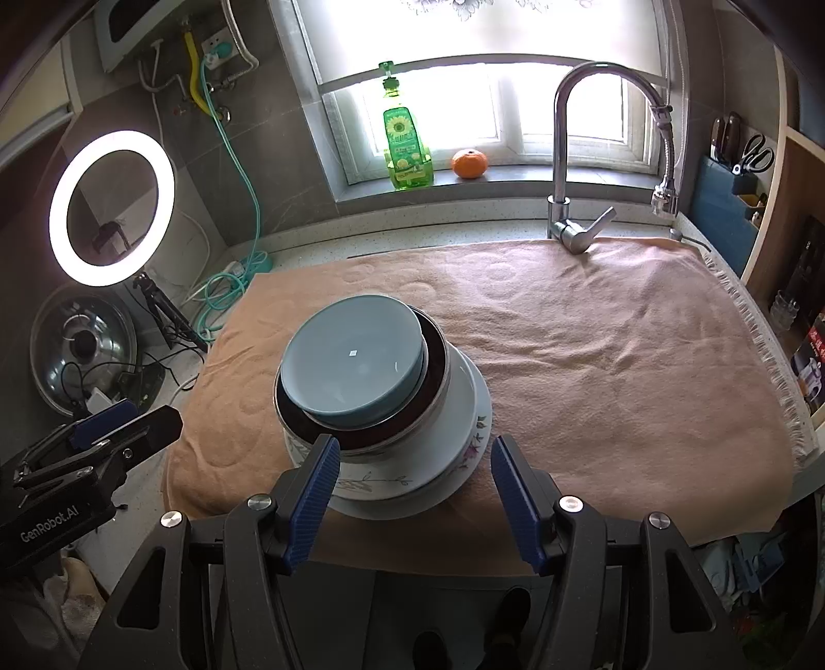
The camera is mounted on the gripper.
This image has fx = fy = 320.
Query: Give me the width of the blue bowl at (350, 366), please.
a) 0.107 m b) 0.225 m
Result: a)
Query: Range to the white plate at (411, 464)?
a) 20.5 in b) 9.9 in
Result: b)
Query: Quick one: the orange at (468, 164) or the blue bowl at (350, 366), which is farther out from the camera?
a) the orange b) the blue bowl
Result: a)
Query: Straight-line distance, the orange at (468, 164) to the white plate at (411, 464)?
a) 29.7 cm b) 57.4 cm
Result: b)
